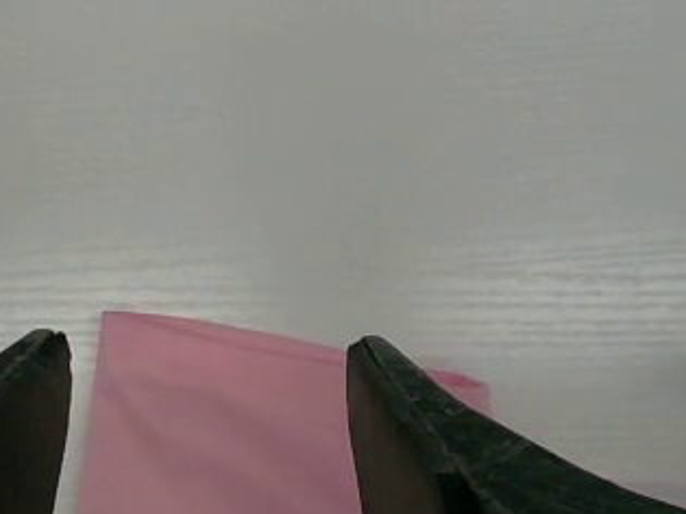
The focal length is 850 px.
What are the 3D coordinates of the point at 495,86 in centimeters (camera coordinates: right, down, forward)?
(5.7, -6.5, 33.5)

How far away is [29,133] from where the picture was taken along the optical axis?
0.314 m

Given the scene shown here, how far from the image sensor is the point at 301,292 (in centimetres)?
31.7

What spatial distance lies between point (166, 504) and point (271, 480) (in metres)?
0.038

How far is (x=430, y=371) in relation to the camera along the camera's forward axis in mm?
317

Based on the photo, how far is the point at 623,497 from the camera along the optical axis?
81mm

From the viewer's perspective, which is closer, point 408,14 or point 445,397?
point 445,397

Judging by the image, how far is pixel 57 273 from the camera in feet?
1.012

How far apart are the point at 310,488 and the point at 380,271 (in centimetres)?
8.3

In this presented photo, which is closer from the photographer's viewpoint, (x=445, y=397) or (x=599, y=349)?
(x=445, y=397)

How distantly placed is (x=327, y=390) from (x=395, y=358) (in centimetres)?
18.8

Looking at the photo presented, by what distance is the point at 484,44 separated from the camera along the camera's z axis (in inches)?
13.23

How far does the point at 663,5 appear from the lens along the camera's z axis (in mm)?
345

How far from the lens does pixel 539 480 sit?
85 mm

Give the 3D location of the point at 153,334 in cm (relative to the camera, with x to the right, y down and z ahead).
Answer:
(-7.0, 2.9, 30.9)

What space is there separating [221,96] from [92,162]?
0.055m

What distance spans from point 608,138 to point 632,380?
0.298 ft

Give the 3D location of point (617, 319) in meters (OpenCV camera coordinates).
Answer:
(0.100, 0.023, 0.328)

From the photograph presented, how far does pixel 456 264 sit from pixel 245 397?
0.303 ft

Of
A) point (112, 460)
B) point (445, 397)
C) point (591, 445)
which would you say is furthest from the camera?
point (591, 445)

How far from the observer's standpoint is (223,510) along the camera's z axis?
30.0cm

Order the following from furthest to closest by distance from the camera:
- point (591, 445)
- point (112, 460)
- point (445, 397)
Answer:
point (591, 445), point (112, 460), point (445, 397)
